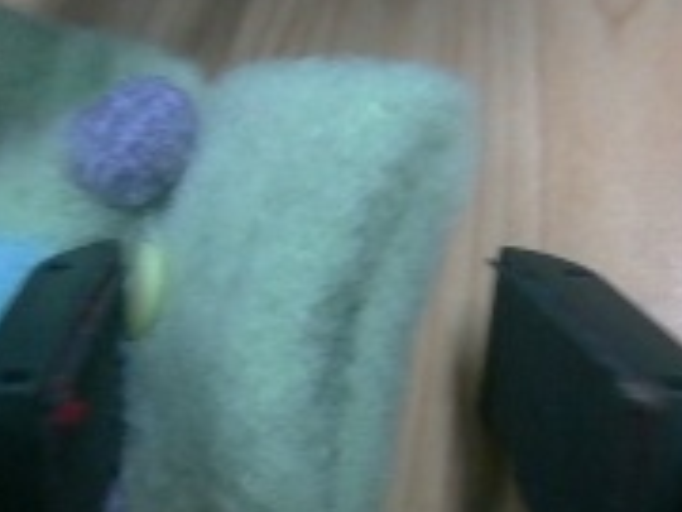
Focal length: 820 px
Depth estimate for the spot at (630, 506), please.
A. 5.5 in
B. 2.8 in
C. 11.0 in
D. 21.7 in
B

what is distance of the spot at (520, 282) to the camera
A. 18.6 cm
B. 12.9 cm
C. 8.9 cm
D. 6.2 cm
C

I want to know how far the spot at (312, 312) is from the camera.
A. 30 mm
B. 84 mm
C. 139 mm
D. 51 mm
B

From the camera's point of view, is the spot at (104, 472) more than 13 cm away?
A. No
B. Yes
A

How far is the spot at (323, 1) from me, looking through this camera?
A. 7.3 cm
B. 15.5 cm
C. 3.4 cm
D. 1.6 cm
B

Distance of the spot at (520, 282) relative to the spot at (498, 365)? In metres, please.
0.011 m

